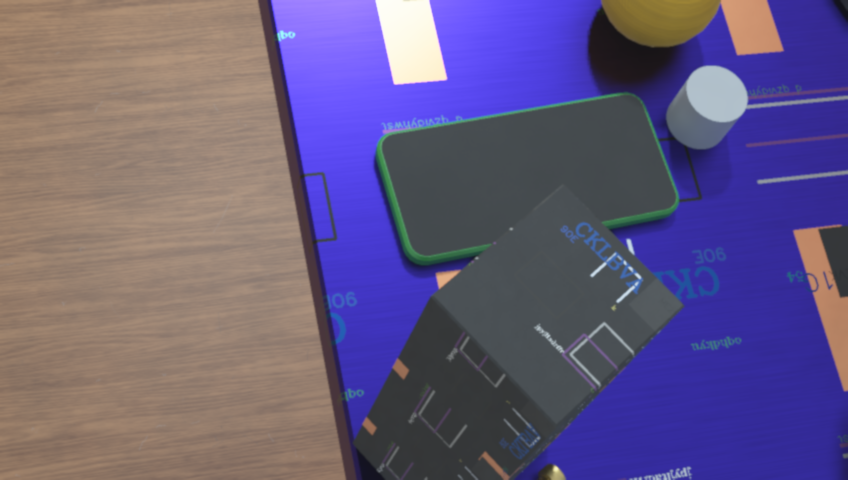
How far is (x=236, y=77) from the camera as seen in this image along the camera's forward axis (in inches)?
64.18

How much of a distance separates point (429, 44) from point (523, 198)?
0.100m

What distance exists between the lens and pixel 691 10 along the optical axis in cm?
75.1

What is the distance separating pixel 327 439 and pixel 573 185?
2.612 feet

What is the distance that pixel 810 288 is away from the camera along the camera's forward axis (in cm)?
75.3

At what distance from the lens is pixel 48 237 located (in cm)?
151.4

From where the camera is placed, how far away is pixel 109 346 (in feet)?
4.854

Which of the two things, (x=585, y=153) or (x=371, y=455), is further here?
(x=585, y=153)

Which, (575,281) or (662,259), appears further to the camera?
(662,259)

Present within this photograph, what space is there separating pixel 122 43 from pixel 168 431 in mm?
445

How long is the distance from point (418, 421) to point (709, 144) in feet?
0.871

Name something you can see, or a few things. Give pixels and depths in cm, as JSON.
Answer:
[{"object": "box", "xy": [514, 349], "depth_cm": 50.5}]

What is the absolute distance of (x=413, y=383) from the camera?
57.0cm

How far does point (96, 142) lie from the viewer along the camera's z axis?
1.567 m

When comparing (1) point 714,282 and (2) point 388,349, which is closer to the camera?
(2) point 388,349

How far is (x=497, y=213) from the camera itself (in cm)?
72.7

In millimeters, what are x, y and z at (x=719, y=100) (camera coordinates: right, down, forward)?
(151, -71, 752)

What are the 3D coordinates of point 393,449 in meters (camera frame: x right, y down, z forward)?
(-0.013, 0.091, 0.636)
